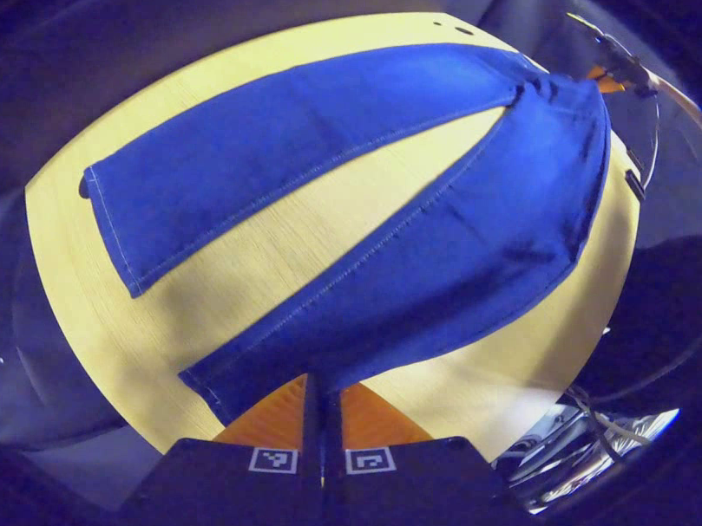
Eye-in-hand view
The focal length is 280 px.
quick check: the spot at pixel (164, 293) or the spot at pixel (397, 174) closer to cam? spot at pixel (164, 293)
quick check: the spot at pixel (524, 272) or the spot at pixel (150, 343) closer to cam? spot at pixel (150, 343)
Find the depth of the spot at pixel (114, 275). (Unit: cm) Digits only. 16.5
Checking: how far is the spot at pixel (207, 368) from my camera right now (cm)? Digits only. 17.1
